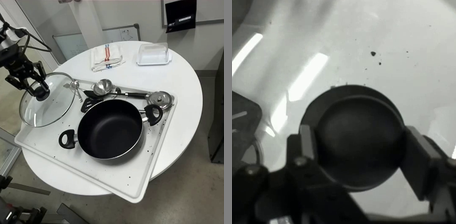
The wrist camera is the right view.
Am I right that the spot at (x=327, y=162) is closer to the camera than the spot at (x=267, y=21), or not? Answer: Yes
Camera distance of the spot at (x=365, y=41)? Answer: About 38.3 centimeters
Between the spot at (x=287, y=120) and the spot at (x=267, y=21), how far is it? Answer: About 12.6 centimeters
